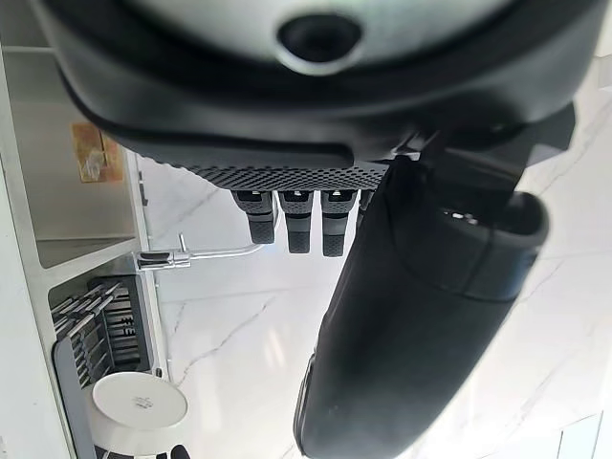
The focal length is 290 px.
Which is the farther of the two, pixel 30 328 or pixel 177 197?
pixel 177 197

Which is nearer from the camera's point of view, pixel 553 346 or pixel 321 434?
pixel 321 434

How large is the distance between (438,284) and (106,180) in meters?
0.647

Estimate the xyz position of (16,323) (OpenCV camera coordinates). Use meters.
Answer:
(-0.226, 0.063, 0.214)

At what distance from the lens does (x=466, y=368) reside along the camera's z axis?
2.49 inches

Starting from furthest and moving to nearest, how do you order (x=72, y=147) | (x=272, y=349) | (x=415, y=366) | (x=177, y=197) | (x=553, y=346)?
(x=553, y=346) > (x=272, y=349) > (x=177, y=197) > (x=72, y=147) > (x=415, y=366)

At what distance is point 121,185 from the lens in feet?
1.802

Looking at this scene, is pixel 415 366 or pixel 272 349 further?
pixel 272 349

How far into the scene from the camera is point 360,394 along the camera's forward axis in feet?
0.232

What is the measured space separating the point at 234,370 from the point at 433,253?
84.7 cm

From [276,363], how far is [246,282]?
26.0cm

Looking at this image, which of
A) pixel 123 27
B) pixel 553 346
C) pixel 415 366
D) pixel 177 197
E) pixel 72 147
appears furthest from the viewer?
pixel 553 346

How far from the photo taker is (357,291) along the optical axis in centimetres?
6.4

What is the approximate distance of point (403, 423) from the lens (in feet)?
0.240

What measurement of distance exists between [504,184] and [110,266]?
0.615 m

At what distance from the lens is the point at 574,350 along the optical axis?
1055mm

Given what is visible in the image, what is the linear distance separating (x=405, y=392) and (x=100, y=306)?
1.547 ft

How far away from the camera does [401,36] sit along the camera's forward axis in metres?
0.042

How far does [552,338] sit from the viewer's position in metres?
1.015

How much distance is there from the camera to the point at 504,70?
0.043 meters

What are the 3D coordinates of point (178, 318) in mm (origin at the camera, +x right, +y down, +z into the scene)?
(-342, 193, 712)

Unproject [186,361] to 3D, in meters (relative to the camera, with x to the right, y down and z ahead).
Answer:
(-0.331, 0.309, 0.735)

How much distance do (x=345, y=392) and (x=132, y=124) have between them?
75 mm
